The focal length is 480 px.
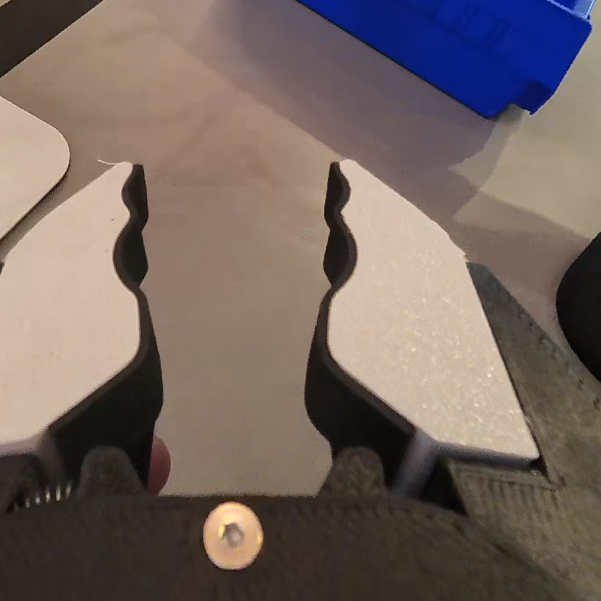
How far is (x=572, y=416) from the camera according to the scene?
75 mm

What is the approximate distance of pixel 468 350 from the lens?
8.0 cm

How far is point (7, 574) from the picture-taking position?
4.9cm

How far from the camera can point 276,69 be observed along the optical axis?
1.113 ft

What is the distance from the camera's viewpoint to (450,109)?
0.381 meters

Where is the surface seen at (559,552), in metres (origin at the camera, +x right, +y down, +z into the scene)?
(0.027, 0.025, 0.062)

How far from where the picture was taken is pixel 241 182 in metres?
0.293

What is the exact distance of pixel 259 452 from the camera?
0.243m

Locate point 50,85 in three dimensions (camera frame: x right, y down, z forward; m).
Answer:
(-0.165, -0.142, 0.272)

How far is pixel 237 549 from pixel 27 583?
0.069 ft

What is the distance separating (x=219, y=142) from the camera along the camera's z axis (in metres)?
0.299

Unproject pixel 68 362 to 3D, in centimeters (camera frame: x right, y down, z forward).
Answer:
(-3.5, 0.8, 7.1)

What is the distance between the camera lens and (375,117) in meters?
0.352
